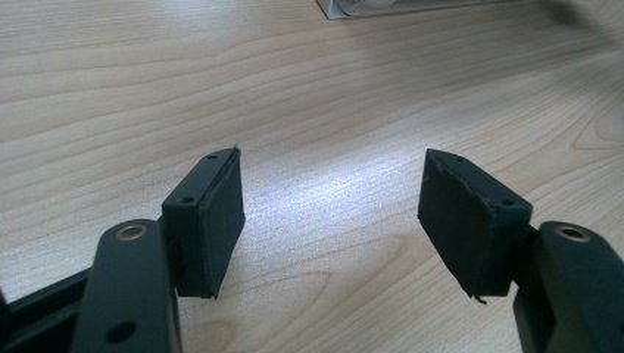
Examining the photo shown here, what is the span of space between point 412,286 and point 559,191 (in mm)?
112

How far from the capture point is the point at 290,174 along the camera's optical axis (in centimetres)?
14.3

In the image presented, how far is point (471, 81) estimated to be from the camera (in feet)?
0.667

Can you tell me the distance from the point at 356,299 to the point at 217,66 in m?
0.128

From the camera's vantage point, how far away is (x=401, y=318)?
12.4 centimetres

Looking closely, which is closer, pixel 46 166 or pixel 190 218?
pixel 190 218

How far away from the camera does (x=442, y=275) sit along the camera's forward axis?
13.7 cm

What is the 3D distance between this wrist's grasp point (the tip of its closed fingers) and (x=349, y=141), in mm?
54

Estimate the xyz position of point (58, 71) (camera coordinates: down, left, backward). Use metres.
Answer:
(-0.047, 0.112, -0.140)

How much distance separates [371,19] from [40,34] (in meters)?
0.180

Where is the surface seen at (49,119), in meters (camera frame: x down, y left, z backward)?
(-0.023, 0.107, -0.129)

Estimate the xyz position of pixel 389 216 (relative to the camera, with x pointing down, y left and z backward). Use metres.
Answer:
(0.018, -0.035, -0.144)

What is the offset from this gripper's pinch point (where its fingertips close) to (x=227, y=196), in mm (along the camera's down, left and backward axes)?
(10, 28, 19)

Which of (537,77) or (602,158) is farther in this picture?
(537,77)

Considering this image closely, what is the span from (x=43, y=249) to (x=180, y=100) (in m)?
0.078

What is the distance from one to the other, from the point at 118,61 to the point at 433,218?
154mm

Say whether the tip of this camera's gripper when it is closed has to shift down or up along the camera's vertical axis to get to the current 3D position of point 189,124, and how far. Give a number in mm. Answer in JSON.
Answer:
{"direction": "up", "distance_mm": 19}

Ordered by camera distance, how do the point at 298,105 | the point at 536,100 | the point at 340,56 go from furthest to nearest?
the point at 536,100, the point at 340,56, the point at 298,105

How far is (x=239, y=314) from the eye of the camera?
11.3 centimetres

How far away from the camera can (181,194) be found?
7.4 cm

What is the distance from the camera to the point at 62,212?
115mm

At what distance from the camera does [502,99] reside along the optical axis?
7.96 inches

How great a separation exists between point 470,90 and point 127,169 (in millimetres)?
194

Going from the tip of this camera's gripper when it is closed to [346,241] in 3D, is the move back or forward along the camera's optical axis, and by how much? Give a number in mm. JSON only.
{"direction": "forward", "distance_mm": 26}

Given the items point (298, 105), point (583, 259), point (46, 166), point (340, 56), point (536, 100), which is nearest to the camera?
point (583, 259)

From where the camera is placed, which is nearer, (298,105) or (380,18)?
(298,105)

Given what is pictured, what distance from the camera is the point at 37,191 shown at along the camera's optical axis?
0.381 ft
